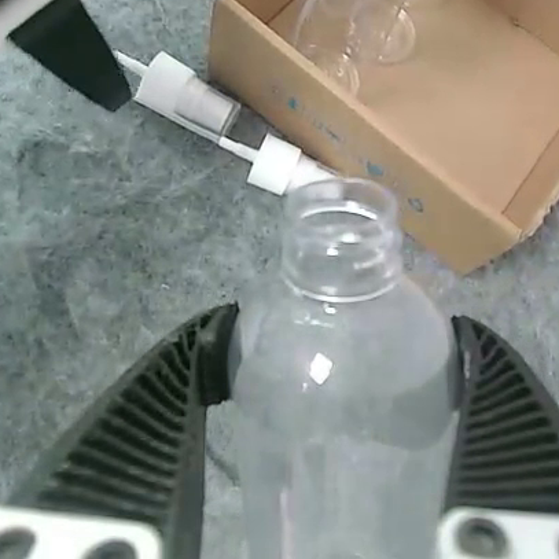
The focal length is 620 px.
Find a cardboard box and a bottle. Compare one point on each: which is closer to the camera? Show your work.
Cardboard box: pixel (478, 129), depth: about 32.5 cm
Bottle: pixel (345, 366), depth: about 11.7 cm
Compare the depths: 11.7 < 32.5
Closer to the camera: bottle
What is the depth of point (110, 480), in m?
0.08
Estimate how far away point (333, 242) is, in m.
0.12
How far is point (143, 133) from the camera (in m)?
0.28
